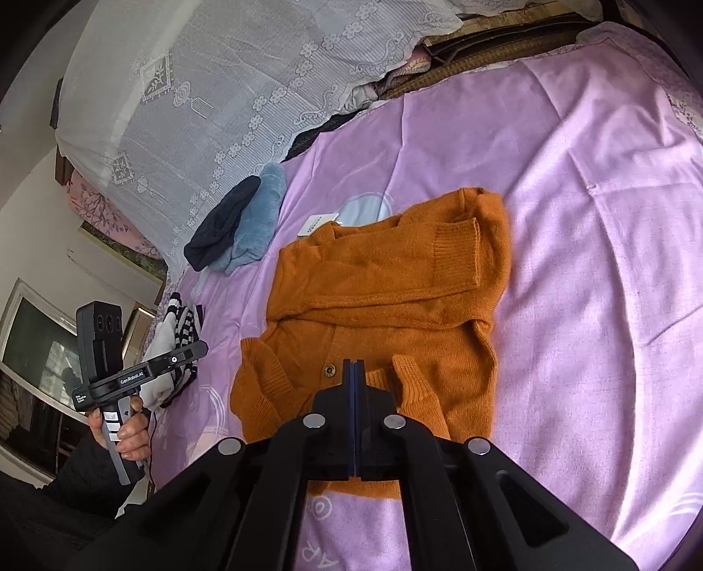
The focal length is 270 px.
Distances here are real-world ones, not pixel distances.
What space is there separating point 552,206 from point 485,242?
7.9cm

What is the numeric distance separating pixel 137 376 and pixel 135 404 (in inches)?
2.72

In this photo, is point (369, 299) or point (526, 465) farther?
point (369, 299)

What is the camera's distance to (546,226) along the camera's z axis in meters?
0.177

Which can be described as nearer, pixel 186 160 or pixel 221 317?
pixel 221 317

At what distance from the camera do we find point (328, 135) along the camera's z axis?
1.803 feet

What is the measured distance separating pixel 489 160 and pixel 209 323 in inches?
22.06

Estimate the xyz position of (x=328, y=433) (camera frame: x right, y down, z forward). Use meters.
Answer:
(-0.008, 0.043, 0.078)

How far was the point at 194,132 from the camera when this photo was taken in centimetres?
61.1

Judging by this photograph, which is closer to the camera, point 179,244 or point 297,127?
point 297,127

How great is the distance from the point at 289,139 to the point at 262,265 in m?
0.438

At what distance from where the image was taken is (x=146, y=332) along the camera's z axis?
4.500 ft

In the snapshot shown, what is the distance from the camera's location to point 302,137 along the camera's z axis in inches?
25.40

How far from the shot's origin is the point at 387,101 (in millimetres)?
456

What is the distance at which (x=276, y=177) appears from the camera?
556 mm

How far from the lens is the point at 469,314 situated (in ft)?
0.584

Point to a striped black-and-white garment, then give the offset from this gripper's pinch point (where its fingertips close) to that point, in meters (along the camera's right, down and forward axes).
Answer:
(167, 337), offset (-0.407, 0.049, 0.352)

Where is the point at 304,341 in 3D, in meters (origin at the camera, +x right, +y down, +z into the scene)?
(-0.053, 0.048, 0.289)
